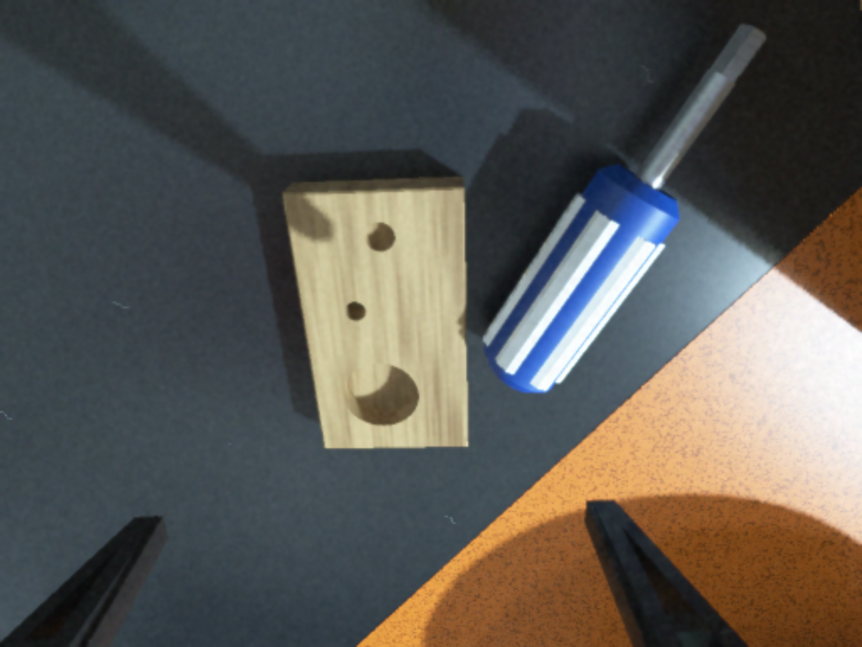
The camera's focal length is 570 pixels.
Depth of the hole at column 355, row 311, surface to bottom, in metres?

0.007

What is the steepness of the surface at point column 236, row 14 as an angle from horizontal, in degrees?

0

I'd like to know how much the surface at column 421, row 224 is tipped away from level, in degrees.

0

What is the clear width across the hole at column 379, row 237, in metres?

0.008

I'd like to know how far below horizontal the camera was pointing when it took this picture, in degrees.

62

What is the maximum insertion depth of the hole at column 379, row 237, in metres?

0.004

